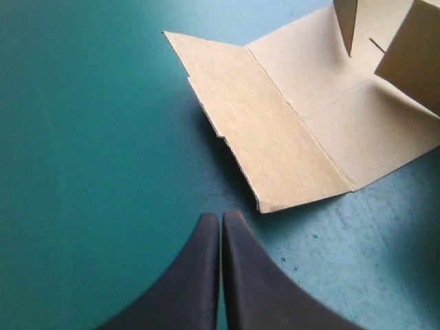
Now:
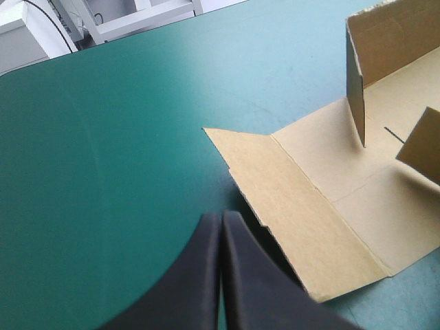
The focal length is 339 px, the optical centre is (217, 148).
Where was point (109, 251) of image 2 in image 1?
[72, 254]
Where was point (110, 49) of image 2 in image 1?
out of view
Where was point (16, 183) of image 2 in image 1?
out of view
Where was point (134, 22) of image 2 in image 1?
out of view
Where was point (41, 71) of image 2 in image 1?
out of view
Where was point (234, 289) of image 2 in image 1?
on the gripper
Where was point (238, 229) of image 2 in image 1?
on the gripper
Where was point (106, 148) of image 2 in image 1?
[65, 119]
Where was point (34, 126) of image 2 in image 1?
out of view
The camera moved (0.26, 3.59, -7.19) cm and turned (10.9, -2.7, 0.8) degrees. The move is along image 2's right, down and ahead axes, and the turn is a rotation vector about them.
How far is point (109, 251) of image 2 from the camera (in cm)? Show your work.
In image 1: (72, 254)
Lens distortion: small
Corrected for the turn = (72, 254) rotated by (-10.9, 2.7, -0.8) degrees = (82, 329)
Disparity in y = 329 - 251 = 78 px
Pixels from centre = 329 - 148 = 181 px
Depth = (focal length * move down - pixels from centre * move ahead) / disparity = (339 * 3.59 - 181 * (-7.19)) / 78 = (1217.01 - (-1301.39)) / 78 = 2518.4 / 78 = 32.3 cm
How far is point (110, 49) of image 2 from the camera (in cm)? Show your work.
In image 1: out of view, so can't triangulate
Estimated depth: about 52.1 cm
